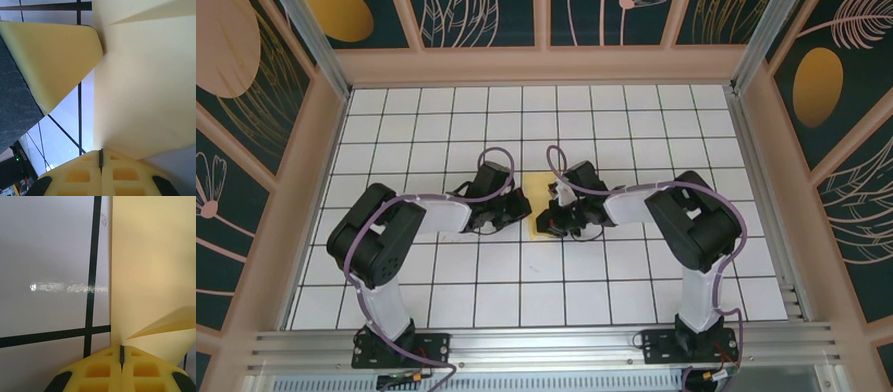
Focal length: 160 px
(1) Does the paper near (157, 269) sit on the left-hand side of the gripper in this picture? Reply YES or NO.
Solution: NO
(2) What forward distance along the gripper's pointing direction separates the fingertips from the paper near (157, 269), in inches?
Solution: 1.4 inches
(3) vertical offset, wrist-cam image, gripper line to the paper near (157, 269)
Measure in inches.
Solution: Up 1.5 inches
